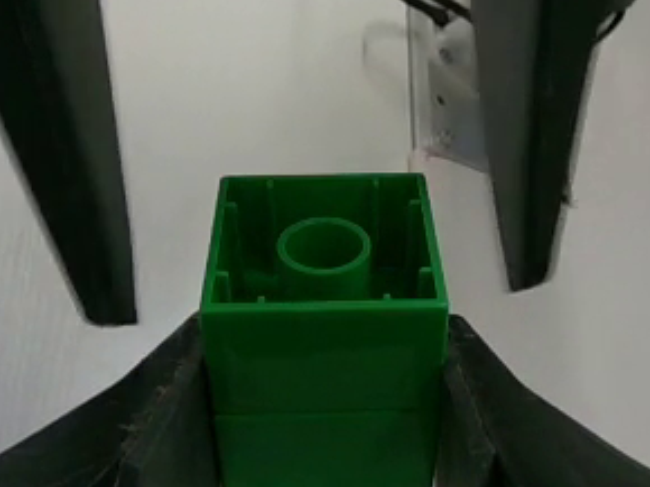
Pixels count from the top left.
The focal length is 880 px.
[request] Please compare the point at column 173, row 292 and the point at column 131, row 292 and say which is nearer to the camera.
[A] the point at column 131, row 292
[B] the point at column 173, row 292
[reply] [A]
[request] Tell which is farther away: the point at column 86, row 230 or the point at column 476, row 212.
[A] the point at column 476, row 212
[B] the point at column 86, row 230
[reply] [A]
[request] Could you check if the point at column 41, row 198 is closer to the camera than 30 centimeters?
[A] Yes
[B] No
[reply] [A]
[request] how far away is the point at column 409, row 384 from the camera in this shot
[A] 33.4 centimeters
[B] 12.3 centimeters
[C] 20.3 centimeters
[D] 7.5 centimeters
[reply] [B]
